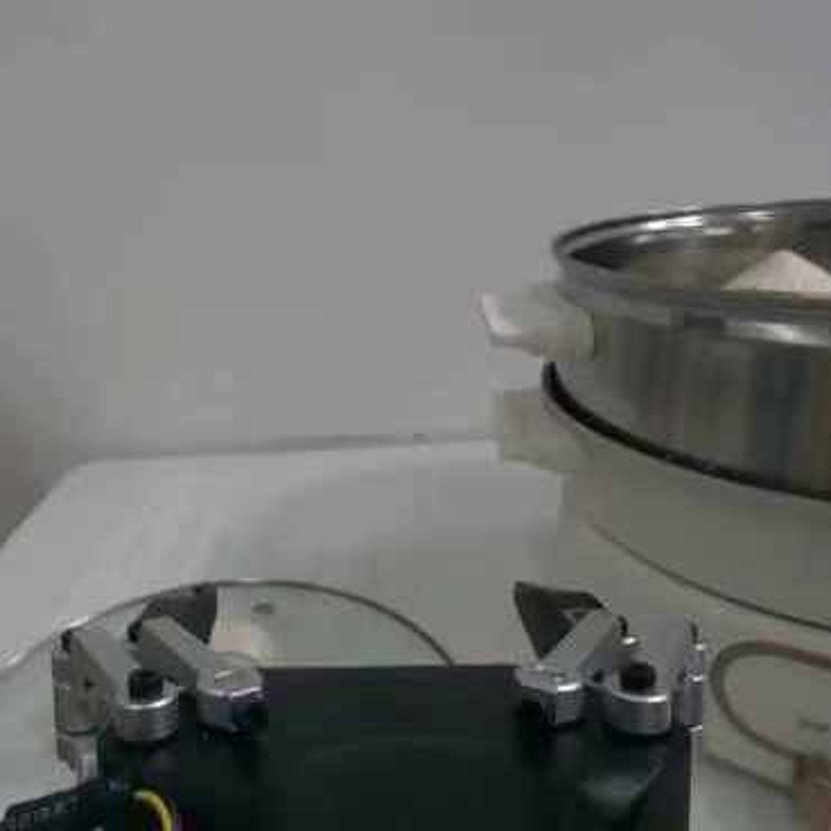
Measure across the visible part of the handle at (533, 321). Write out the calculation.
Actual span ≈ 4.9 cm
Opposite edges: (484, 321), (590, 321)
Span in pixels = 590 - 484 = 106 px
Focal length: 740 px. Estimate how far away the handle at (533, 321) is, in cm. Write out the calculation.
Distance from the camera = focal length · actual span / span in pixels = 740 · 4.9 / 106 = 34.2 cm
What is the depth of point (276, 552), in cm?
54.5
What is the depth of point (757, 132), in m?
0.602
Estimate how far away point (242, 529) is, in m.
0.581
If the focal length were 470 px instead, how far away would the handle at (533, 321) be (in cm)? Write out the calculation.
Distance from the camera = focal length · actual span / span in pixels = 470 · 4.9 / 106 = 21.7 cm
